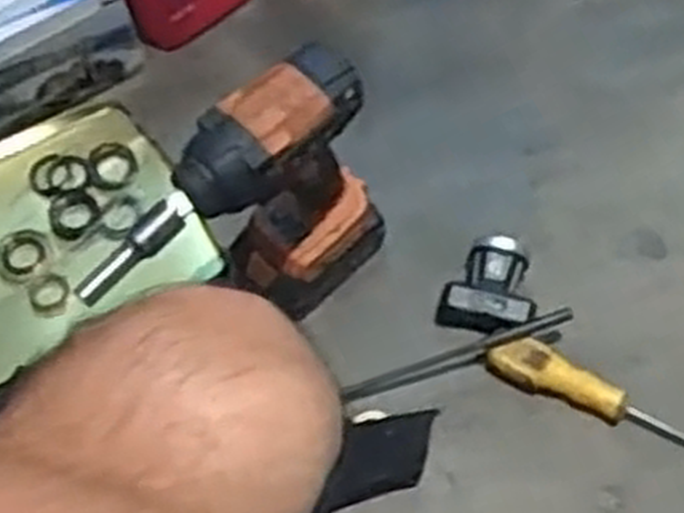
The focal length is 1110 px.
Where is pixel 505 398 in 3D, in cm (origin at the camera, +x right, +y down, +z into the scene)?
(13.0, 11.2, 88.1)

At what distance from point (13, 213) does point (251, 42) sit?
27.9 cm

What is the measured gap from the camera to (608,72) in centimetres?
102.5

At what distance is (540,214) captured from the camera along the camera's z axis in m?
0.96

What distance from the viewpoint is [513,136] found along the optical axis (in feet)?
3.27

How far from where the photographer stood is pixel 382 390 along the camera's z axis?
892mm

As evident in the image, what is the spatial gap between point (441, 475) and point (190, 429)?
519mm

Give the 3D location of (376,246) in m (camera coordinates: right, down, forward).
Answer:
(0.029, -0.008, 0.945)

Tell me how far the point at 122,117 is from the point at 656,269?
488mm

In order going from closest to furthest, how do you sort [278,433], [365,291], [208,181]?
1. [278,433]
2. [208,181]
3. [365,291]

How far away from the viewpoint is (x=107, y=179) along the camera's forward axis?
1.00 metres

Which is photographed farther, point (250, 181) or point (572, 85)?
point (572, 85)

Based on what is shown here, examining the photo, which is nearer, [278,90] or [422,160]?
[278,90]

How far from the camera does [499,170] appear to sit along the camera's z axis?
981 mm

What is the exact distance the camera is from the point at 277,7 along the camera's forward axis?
3.540 feet

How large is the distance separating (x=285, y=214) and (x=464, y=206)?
0.17m

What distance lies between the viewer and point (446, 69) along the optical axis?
103.8cm

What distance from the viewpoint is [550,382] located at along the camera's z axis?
2.855 feet

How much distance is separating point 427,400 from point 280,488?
0.48m

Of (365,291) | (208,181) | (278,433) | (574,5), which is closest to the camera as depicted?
(278,433)

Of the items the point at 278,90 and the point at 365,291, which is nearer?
the point at 278,90

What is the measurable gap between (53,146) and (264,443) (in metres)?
0.67

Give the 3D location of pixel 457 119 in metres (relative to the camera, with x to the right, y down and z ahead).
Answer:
(0.106, -0.126, 1.009)
